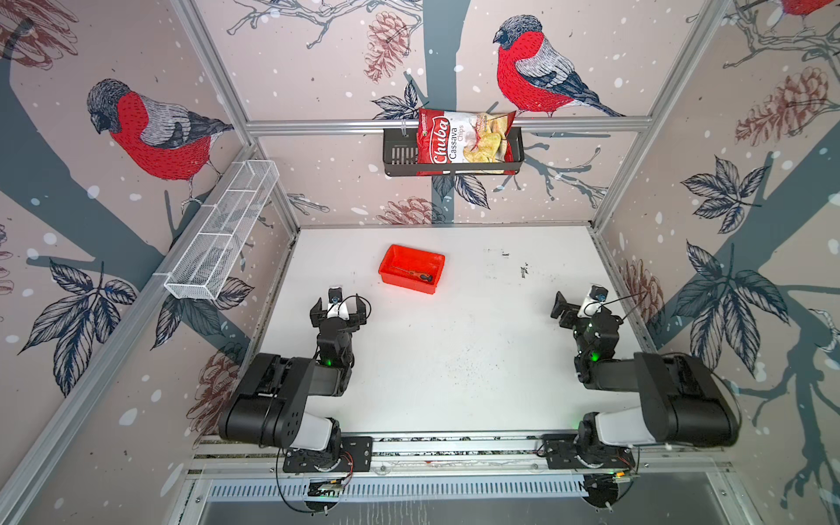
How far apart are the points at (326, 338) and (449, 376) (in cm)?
36.9
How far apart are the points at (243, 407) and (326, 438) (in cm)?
24.7
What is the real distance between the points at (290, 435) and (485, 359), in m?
0.575
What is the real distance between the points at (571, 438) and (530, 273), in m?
0.496
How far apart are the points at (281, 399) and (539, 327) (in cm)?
77.5
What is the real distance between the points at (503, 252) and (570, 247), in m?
0.250
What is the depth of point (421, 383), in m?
0.855
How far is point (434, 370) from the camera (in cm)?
87.9
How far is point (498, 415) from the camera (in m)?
0.814
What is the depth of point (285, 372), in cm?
51.8
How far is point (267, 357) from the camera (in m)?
0.503
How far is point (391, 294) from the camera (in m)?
1.054
